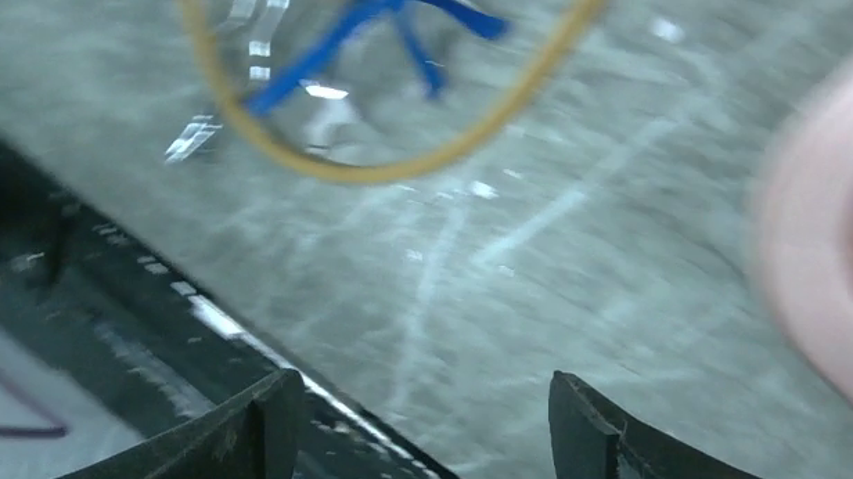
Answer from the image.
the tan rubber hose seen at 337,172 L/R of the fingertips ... left
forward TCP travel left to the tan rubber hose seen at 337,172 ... 15.6 cm
